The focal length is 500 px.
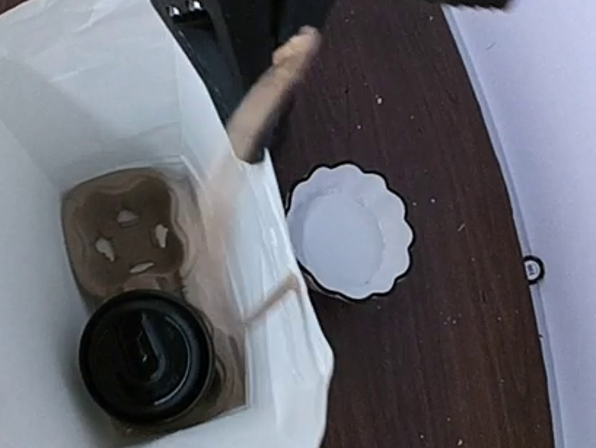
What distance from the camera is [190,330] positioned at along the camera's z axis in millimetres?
301

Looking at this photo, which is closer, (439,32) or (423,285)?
(423,285)

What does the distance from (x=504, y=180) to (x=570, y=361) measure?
25.8cm

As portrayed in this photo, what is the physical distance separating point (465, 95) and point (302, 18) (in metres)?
0.571

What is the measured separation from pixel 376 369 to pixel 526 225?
12.66 inches

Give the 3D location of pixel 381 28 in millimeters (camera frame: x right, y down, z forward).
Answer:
(116, -269, 642)

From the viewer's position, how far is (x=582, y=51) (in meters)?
0.534

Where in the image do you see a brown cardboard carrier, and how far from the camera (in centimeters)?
(121, 240), 37.4 centimeters

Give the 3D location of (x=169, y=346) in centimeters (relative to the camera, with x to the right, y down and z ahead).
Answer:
(-8.1, 7.8, 30.1)

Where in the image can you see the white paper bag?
(24, 89)

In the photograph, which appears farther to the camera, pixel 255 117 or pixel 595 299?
pixel 595 299

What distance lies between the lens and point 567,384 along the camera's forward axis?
1.877 ft

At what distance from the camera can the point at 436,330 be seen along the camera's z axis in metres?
0.523

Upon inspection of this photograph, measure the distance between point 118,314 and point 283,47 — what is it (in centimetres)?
21.0

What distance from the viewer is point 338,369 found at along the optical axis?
46.9 centimetres

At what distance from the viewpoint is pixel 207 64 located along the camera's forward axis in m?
0.176

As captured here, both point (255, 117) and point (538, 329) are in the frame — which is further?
point (538, 329)

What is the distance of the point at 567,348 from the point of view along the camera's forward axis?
57.7 cm

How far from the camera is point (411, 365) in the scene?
0.500 metres

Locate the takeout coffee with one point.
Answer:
(146, 356)
